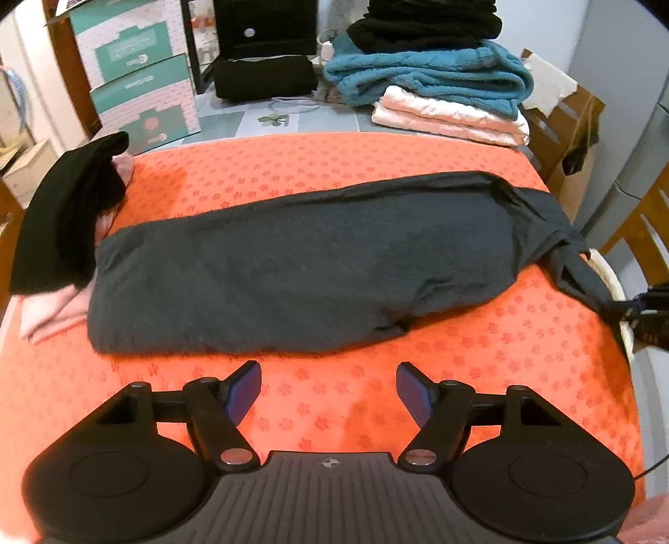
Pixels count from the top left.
what is distance of point (x=374, y=407) to the camera
Answer:
9.3 inches
what is distance of point (x=299, y=307) to the camera
Answer:
10.5 inches
what is distance of point (x=247, y=508) to the camera
Answer:
1.8 inches
